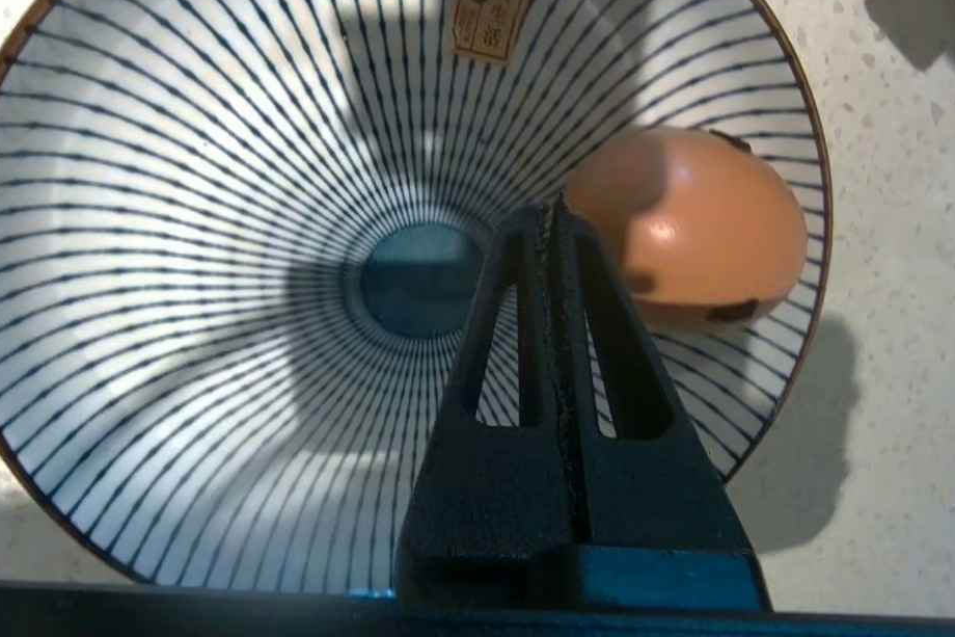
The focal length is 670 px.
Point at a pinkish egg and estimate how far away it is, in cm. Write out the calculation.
Position in the image: (694, 220)
Opposite edges: (630, 132), (762, 312)
Size in the image = √((762 - 630)² + (312 - 132)²) = 223 px
True size ≈ 4.9 cm
Distance = focal length · true size / size in the image = 670 · 4.9 / 223 = 14.7 cm
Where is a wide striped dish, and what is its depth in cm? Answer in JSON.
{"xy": [176, 200], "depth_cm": 14.6}
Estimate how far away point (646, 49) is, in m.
0.149
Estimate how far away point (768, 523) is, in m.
0.231
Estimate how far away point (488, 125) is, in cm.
15.8
